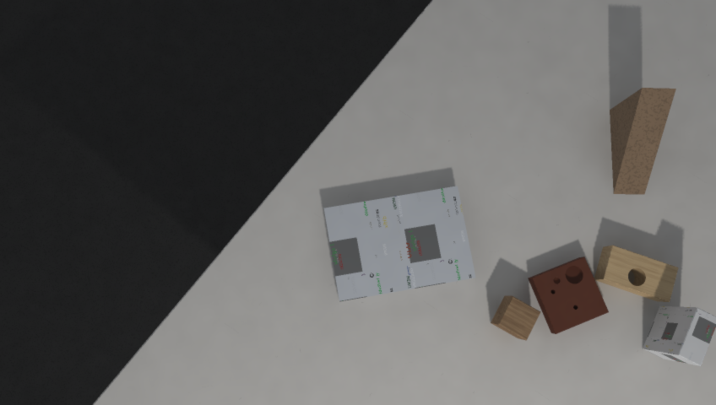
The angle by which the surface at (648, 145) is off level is 38°.
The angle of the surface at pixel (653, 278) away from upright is 90°.
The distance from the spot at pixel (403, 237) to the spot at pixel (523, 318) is 20 cm.
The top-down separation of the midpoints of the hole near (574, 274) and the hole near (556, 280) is 3 cm.
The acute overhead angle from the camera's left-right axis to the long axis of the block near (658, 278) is 19°.
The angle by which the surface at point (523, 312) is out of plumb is 90°.
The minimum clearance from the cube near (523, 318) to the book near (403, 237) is 5 cm.
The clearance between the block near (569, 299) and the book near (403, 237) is 8 cm.
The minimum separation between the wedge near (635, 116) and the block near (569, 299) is 11 cm.
